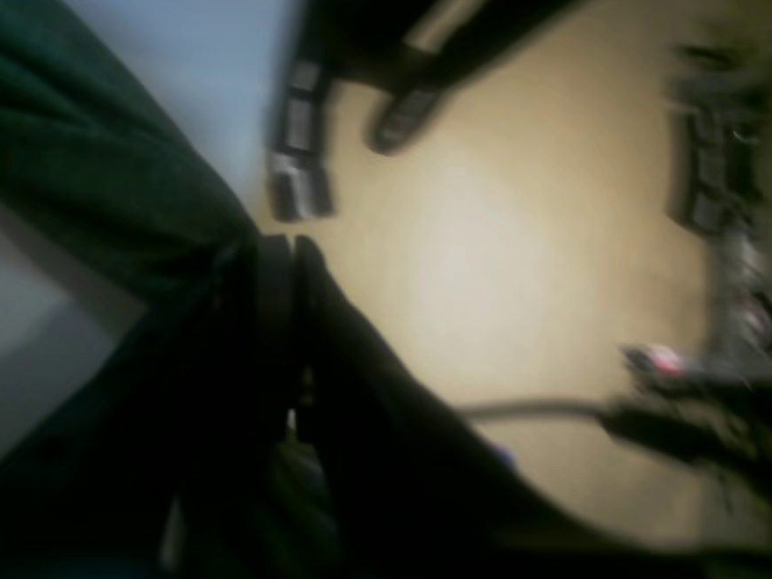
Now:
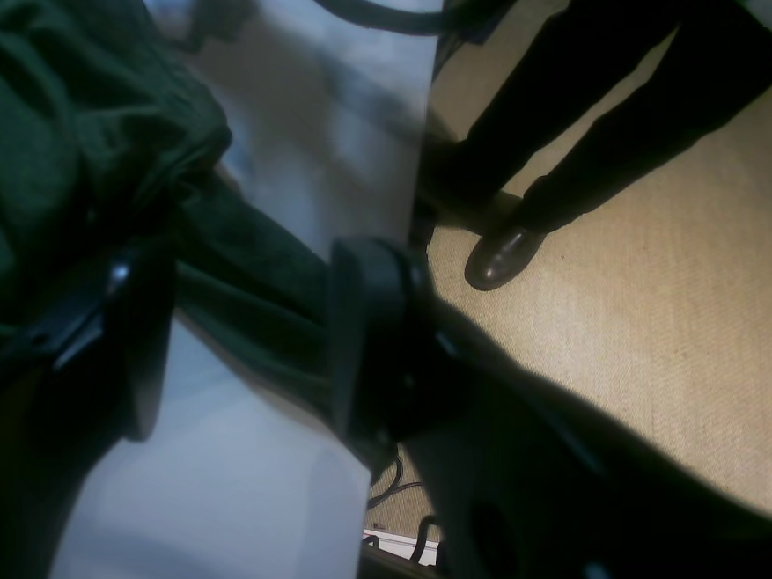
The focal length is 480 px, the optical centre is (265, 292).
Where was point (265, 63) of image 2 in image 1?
out of view
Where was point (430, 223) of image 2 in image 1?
[333, 71]
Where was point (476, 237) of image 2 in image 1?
[379, 88]
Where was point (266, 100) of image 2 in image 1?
out of view
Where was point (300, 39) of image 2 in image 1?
out of view
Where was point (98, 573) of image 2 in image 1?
out of view
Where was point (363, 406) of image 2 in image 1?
on the gripper
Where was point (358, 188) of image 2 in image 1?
out of view
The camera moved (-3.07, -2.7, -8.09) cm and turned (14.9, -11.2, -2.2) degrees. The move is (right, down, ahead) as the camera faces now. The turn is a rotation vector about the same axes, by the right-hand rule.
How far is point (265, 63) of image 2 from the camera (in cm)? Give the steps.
Match in image 1: out of view, so can't triangulate
Estimated depth ≈ 24.0 cm
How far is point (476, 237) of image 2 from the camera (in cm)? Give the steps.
Match in image 1: (379, 88)
Lens distortion: small
Corrected for the turn = (379, 88) rotated by (-14.9, 11.2, 2.2) degrees = (478, 221)
Parallax in y = 221 - 237 = -16 px
Pixels from centre = 221 - 292 = -71 px
Depth = (focal length · move down - pixels from centre · move ahead) / parallax = (480 · (-2.7) - (-71) · (-8.09)) / (-16) = (-1296 - 574.39) / (-16) = -1870.39 / (-16) = 116.9 cm
